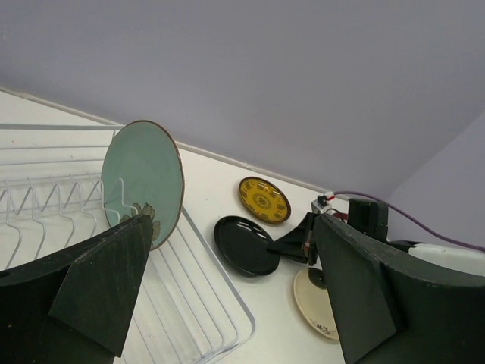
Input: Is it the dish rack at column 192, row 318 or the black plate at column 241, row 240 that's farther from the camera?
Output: black plate
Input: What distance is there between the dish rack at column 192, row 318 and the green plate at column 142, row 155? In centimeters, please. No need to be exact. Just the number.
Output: 26
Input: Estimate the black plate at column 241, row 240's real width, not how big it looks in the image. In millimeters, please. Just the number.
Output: 147
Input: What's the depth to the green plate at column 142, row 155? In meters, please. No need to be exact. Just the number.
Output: 0.44
